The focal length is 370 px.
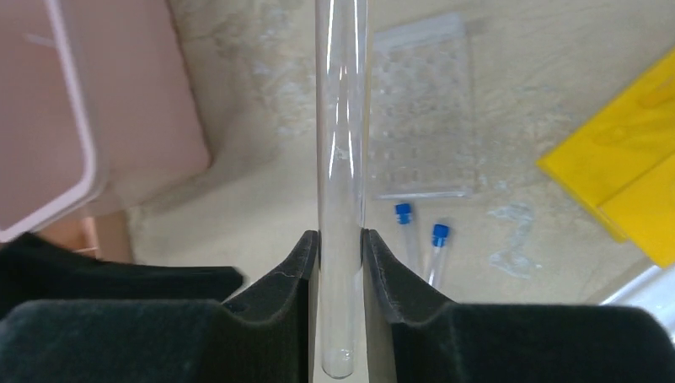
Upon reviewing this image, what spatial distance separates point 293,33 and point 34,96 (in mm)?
338

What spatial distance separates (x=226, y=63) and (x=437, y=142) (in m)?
0.255

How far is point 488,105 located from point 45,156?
49.1 centimetres

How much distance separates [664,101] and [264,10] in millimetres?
347

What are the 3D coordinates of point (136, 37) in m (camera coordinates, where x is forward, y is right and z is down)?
(0.371, -0.201, -0.154)

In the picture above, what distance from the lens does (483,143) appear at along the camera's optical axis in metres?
0.286

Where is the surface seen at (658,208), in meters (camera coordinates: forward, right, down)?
(0.223, 0.203, 0.011)

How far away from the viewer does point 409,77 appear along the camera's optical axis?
0.312 metres

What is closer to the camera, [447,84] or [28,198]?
[447,84]

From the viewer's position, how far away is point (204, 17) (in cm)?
42.4

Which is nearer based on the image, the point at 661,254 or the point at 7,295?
the point at 7,295

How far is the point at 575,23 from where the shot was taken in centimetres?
25.3

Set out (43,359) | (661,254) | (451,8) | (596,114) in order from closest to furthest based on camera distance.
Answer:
(43,359) → (661,254) → (596,114) → (451,8)

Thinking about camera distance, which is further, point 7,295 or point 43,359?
point 7,295

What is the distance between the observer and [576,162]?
0.801 feet

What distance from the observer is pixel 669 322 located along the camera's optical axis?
0.733 feet

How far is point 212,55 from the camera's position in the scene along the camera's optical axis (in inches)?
16.55

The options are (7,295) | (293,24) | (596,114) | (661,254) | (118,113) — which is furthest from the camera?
(293,24)

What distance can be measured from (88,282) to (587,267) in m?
0.319

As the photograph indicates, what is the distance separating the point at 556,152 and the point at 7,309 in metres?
0.330

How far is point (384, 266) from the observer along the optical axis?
0.332 feet

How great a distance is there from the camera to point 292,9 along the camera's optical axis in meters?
0.366

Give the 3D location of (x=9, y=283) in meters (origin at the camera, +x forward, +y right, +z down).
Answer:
(0.185, -0.165, 0.046)
